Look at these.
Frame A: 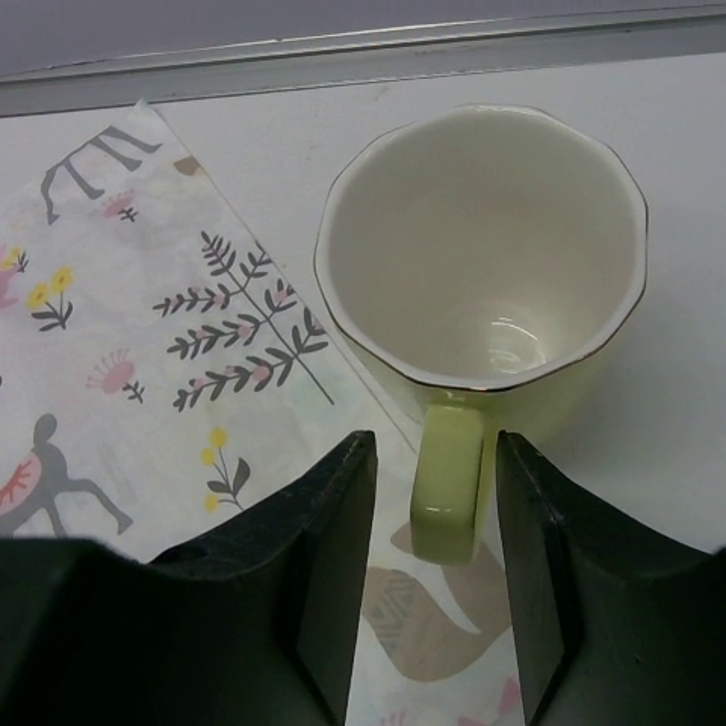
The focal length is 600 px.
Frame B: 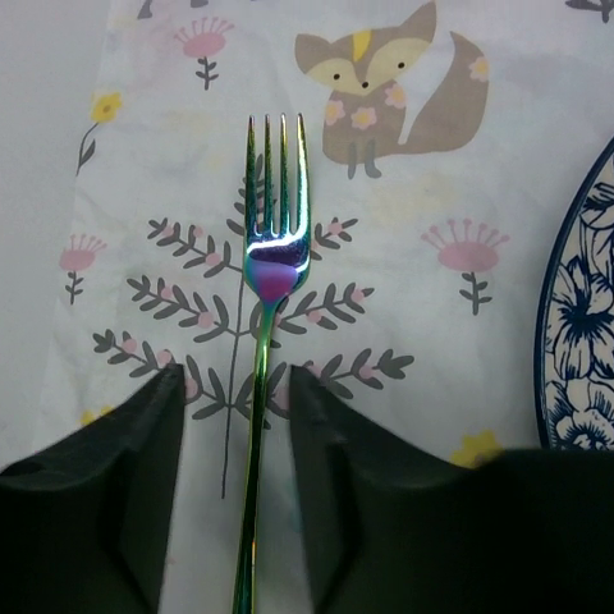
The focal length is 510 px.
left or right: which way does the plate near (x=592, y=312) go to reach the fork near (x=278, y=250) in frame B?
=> left
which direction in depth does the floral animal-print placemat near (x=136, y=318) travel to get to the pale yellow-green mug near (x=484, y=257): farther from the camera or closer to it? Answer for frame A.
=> closer
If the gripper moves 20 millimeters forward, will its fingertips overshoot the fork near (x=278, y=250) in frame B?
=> no
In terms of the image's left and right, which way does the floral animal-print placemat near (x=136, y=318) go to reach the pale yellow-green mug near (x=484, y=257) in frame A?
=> right
